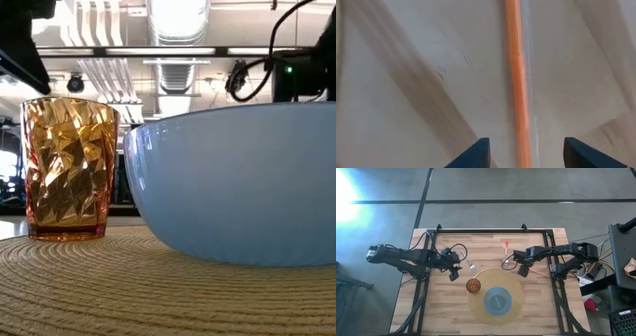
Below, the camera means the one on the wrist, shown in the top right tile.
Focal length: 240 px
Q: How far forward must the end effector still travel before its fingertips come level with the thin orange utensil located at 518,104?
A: The thin orange utensil located at 518,104 is 0.031 metres ahead.
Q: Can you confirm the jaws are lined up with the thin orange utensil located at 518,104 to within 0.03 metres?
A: yes
